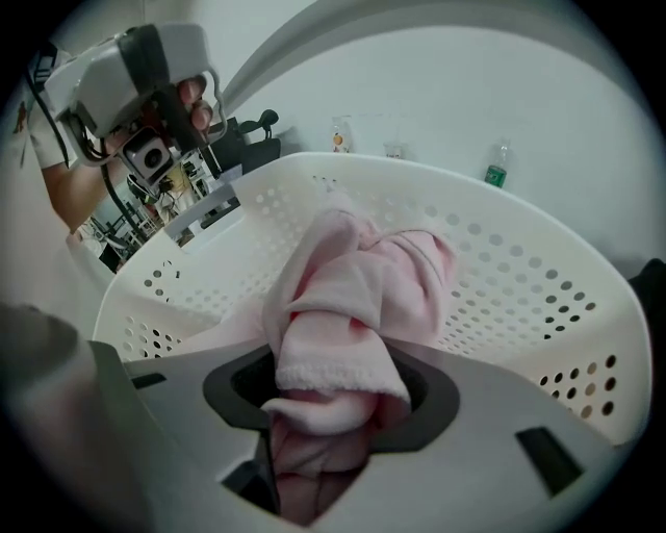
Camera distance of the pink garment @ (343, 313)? About 8.1 cm from the camera.
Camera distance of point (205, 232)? About 53.2 cm from the camera.
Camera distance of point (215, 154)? About 115.9 cm from the camera.
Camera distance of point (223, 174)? About 127.8 cm from the camera.
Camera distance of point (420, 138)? About 45.7 cm from the camera.
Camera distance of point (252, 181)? About 15.3 cm from the camera.
